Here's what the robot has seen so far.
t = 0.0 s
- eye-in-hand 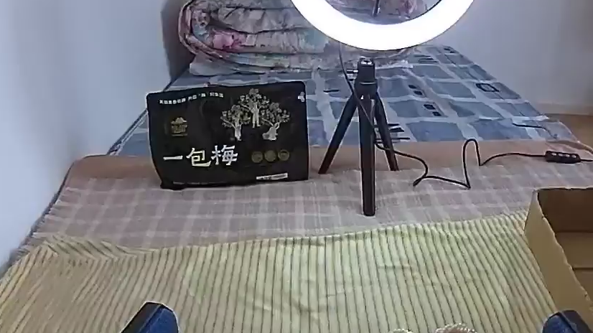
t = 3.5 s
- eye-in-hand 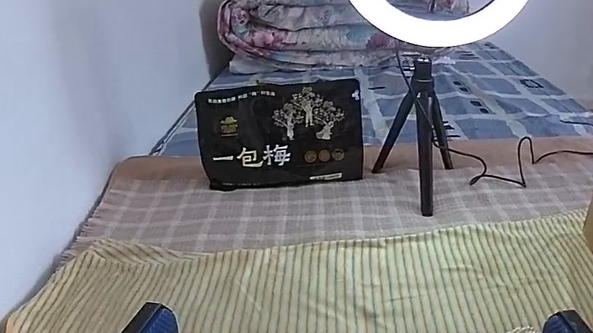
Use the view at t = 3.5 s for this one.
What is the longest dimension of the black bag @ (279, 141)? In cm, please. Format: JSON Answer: {"value_cm": 23.6}
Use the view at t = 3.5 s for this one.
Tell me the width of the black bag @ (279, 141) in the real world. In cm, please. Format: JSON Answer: {"value_cm": 15.0}
